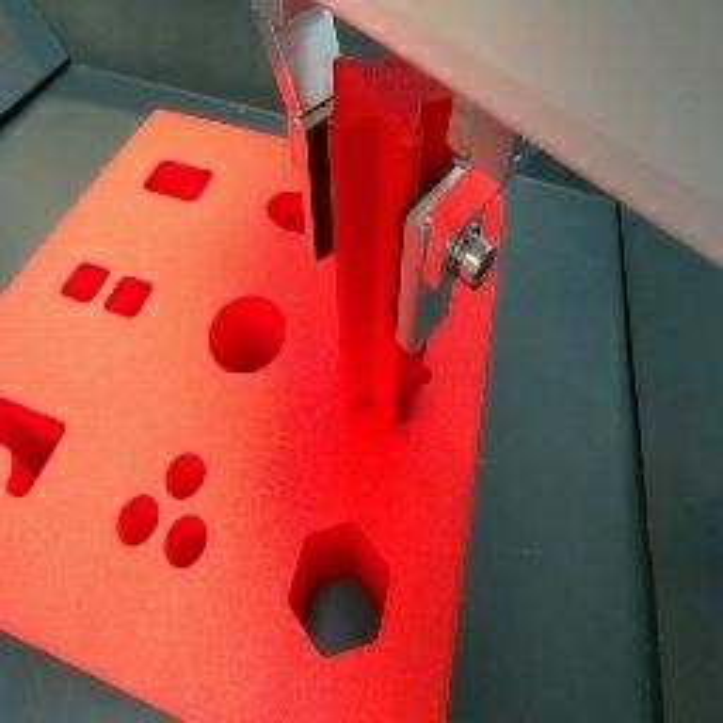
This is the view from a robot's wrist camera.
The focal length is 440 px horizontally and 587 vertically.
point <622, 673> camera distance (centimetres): 18.8
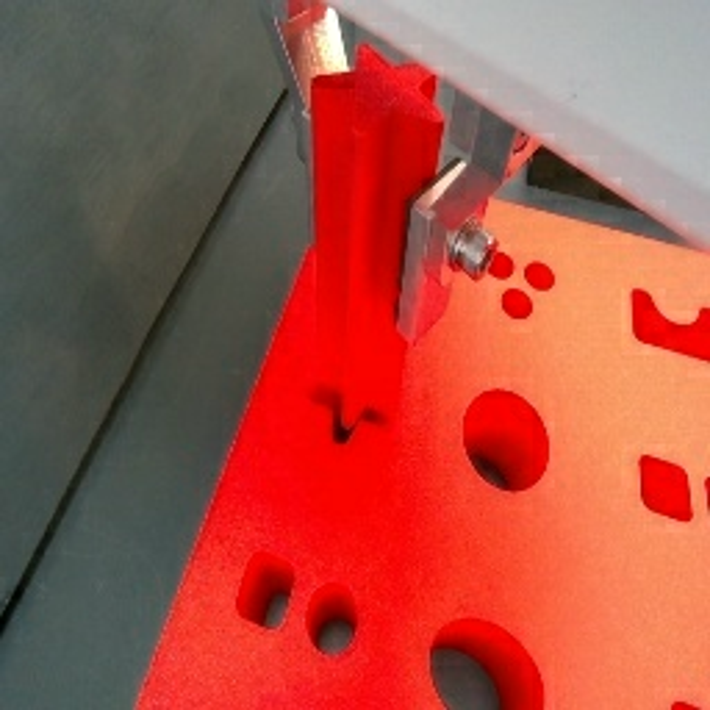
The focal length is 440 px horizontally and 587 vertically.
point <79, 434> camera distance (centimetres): 22.8
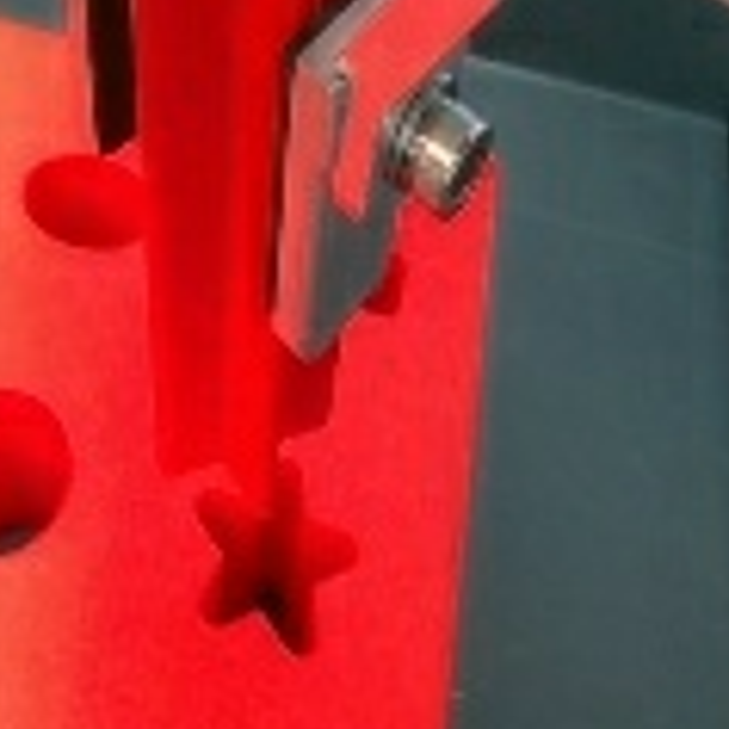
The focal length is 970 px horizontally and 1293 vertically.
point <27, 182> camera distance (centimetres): 25.7
